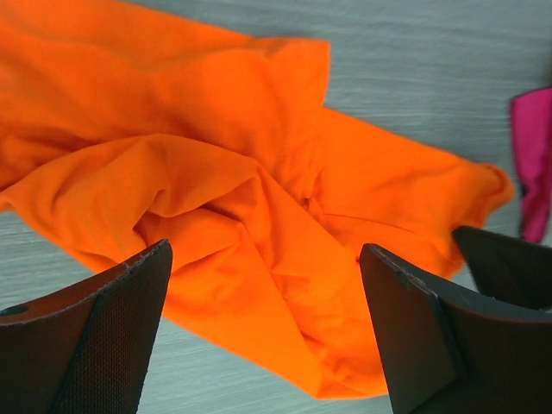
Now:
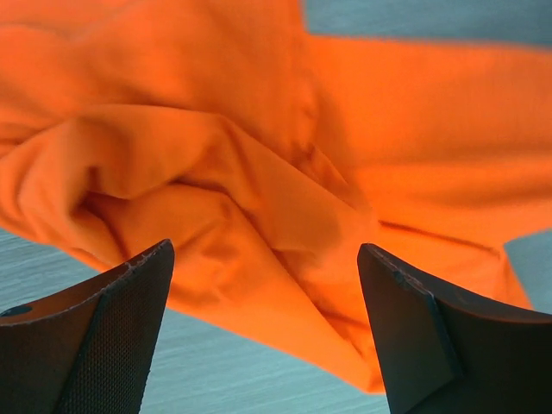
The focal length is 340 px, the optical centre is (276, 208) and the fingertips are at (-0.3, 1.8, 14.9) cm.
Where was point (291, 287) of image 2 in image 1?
[280, 306]
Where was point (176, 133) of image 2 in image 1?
[220, 168]
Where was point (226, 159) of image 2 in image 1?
[252, 194]
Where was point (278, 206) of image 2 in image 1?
[285, 239]
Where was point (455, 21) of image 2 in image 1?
[422, 120]
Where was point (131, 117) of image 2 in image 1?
[189, 148]
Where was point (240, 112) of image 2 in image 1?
[267, 160]
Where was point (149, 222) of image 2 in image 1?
[176, 238]
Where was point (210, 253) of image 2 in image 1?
[220, 270]
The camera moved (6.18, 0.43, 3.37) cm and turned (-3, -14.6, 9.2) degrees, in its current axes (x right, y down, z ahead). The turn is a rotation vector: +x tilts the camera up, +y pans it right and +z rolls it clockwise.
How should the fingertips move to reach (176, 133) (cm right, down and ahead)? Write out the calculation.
Match in image 1: (220, 168)
Lens distortion: small
Without the rotation = (220, 168) rotated by (3, 14.6, -9.2) degrees = (300, 153)
Disparity in x = 300 - 176 = 124 px
Pixels from centre = 300 - 276 = 24 px
Depth = (focal length · move right - pixels from centre · move ahead) / disparity = (340 · 6.18 - 24 · 3.37) / 124 = (2101.2 - 80.88) / 124 = 2020.32 / 124 = 16.3 cm
Right of the camera = (x - centre x) · depth / focal length = (176 - 276) · 16.3 / 340 = -4.8 cm
Down from the camera = (y - centre y) · depth / focal length = (133 - 208) · 16.3 / 340 = -3.6 cm
From the fingertips = (right, down, depth) - fingertips = (-4.8, -3.6, 16.3) - (-0.3, 1.8, 14.9) = (-4.5, -5.4, 1.4) cm
Between the fingers? no
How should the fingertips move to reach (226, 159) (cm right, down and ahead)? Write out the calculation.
Match in image 1: (252, 194)
Lens distortion: small
Without the rotation = (252, 194) rotated by (3, 14.6, -9.2) degrees = (336, 173)
Disparity in x = 336 - 226 = 110 px
Pixels from centre = 336 - 276 = 60 px
Depth = (focal length · move right - pixels from centre · move ahead) / disparity = (340 · 6.18 - 60 · 3.37) / 110 = (2101.2 - 202.2) / 110 = 1899 / 110 = 17.3 cm
Right of the camera = (x - centre x) · depth / focal length = (226 - 276) · 17.3 / 340 = -2.5 cm
Down from the camera = (y - centre y) · depth / focal length = (159 - 208) · 17.3 / 340 = -2.5 cm
From the fingertips = (right, down, depth) - fingertips = (-2.5, -2.5, 17.3) - (-0.3, 1.8, 14.9) = (-2.2, -4.3, 2.4) cm
Between the fingers? no
